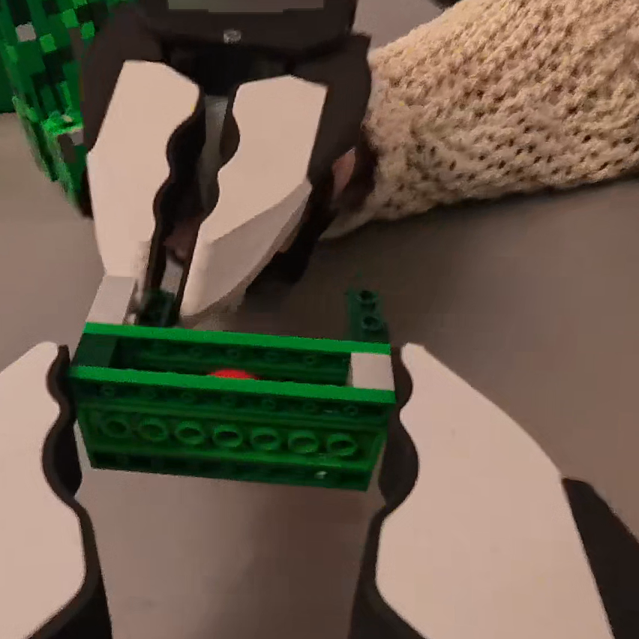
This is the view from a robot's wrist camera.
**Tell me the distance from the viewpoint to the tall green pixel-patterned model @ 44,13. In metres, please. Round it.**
approx. 0.32 m

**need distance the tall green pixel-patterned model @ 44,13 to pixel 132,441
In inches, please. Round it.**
approx. 12 in

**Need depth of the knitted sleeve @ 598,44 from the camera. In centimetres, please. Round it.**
approx. 32 cm

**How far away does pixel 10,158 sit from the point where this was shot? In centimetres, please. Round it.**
approx. 43 cm

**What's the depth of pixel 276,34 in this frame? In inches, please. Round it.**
approx. 8 in

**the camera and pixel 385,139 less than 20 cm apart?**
no

